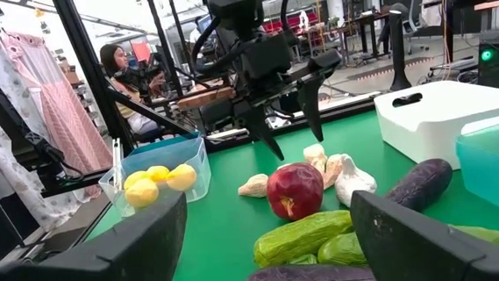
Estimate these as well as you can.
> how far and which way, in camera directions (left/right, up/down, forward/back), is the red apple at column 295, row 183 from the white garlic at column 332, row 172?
left by 7.3 centimeters, down by 0.9 centimeters, back by 8.1 centimeters
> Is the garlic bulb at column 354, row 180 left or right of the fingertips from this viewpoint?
right
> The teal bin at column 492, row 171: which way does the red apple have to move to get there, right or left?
right
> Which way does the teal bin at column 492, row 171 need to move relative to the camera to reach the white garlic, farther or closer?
farther
